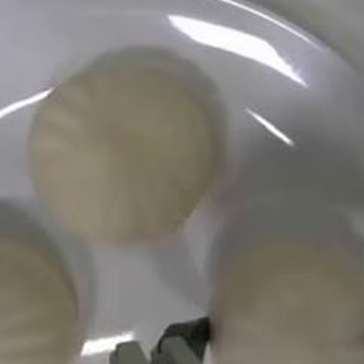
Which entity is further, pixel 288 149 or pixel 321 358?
pixel 288 149

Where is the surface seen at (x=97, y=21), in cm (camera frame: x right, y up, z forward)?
(-3.6, 7.3, 23.8)

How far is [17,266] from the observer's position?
0.725ft

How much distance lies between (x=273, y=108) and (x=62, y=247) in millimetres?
122

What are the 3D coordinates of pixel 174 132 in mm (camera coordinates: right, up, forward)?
(-2, 21, 222)

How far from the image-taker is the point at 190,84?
24.2cm

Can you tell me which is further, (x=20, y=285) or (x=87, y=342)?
(x=87, y=342)

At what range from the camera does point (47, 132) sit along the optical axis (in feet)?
0.738

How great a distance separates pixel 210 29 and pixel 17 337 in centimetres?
15.8

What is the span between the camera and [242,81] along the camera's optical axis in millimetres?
239

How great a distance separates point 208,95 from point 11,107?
0.301ft

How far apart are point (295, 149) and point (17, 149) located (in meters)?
0.133

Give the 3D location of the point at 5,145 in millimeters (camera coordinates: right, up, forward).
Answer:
(-81, 16, 249)

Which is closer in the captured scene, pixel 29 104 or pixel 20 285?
pixel 20 285

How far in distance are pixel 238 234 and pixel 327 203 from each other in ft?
0.154

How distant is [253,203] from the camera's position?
24.3cm

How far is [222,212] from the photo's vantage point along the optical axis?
0.244 metres

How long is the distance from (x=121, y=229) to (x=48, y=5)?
106 mm

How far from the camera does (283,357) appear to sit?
0.686 feet

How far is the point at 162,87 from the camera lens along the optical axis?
9.07 inches

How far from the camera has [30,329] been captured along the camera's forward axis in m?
0.212
